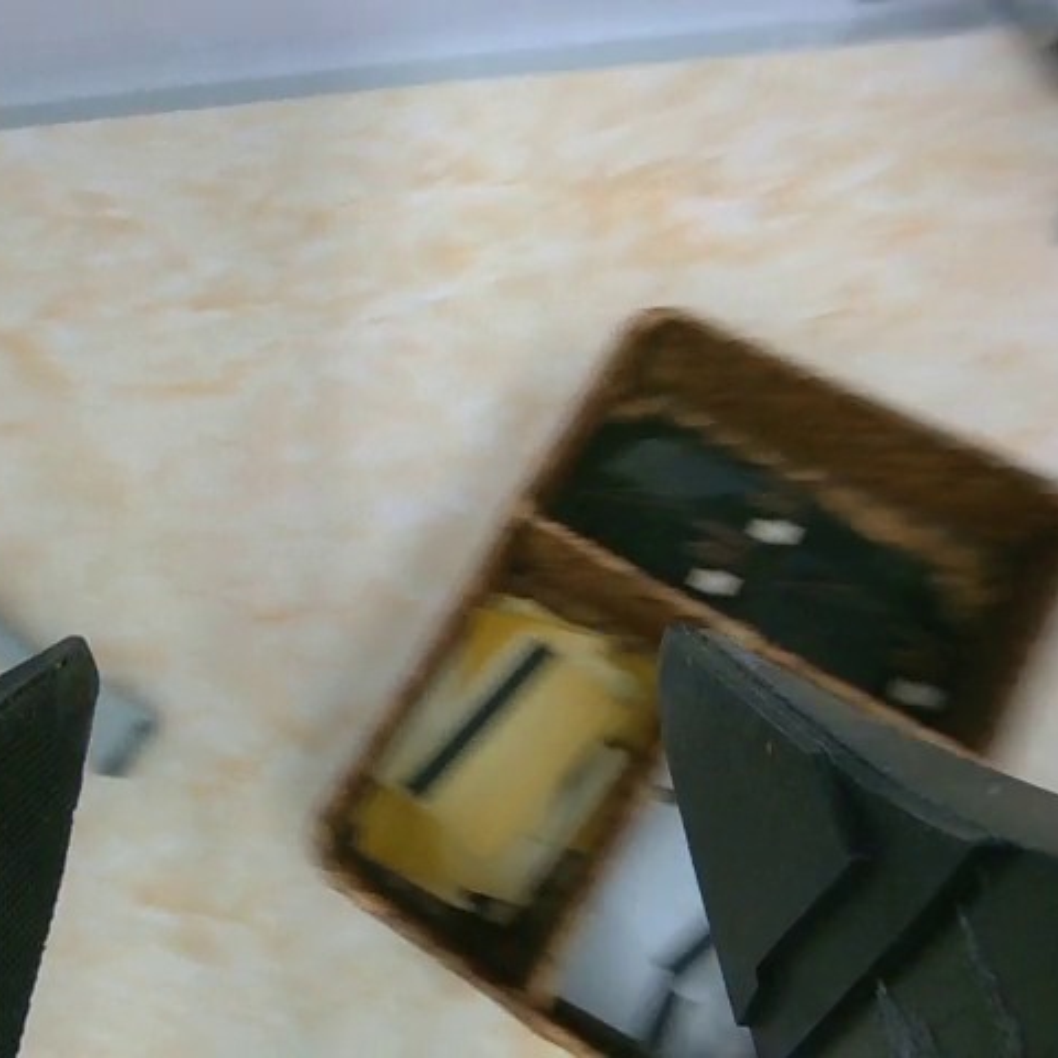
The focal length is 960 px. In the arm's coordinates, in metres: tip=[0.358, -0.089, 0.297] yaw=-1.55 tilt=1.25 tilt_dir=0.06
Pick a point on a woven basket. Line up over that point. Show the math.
Woven basket: pixel (922, 494)
Going straight down, the gripper lands at: (463, 811)
Gap right in the picture ≈ 0.194 m
Gap up in the picture ≈ 0.121 m
Picture right, in the arm's axes = (cos(yaw), sin(yaw)) = (cos(-1.55), sin(-1.55)) = (0.021, -1.000)
Picture up, in the arm's axes = (-sin(yaw), cos(yaw)) = (1.000, 0.021)
Move = gap right × picture right + gap up × picture up = 0.194 × (0.021, -1.000) + 0.121 × (1.000, 0.021) = (0.125, -0.191) m
Target = tip + move = (0.358, -0.089) + (0.125, -0.191) = (0.483, -0.280) m
Distance to move = √(0.125² + (-0.191)²) = 0.228 m
Lined up to begin with (within 0.02 m)? 0.228 ≥ 0.02, so no
